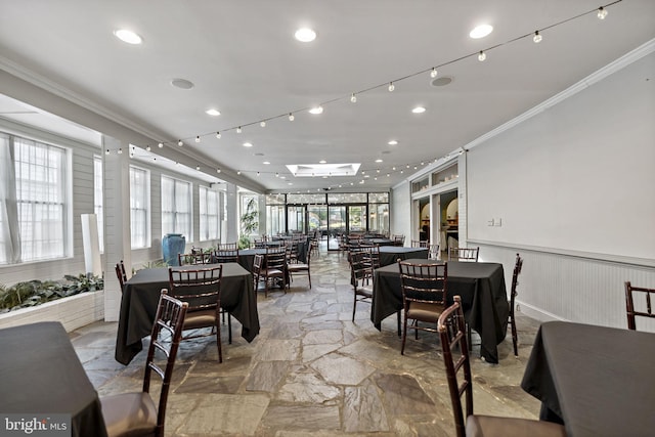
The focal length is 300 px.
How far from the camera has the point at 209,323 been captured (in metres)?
2.83

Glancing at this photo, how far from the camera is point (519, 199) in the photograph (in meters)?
4.55

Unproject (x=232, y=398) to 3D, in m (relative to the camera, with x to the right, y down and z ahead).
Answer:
(-0.74, 1.41, 2.31)

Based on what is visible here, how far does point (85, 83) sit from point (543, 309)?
20.5 ft

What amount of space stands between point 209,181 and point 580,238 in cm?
1022

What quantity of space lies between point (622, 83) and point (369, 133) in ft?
10.4

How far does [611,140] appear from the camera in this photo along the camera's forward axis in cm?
309

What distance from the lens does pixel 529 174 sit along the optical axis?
432cm

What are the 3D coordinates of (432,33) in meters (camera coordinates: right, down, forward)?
(0.85, -1.51, 2.40)

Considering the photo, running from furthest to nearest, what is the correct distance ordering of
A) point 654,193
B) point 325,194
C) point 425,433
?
point 325,194 → point 654,193 → point 425,433

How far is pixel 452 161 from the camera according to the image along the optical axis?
704 centimetres

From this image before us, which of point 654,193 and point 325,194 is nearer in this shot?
point 654,193

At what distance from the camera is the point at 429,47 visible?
261 cm

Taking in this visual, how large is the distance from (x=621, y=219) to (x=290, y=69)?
12.0 ft

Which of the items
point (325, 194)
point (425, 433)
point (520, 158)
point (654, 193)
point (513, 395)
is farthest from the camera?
point (325, 194)

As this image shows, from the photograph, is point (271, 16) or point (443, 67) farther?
point (443, 67)

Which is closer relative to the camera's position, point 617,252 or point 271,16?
point 271,16

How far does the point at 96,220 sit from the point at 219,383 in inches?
190

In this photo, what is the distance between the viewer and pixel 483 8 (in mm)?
2131

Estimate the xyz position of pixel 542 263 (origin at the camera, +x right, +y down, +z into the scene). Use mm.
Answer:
(2926, 612, 4020)

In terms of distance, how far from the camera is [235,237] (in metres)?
10.5

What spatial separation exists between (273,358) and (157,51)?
307 centimetres

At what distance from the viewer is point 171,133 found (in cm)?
507
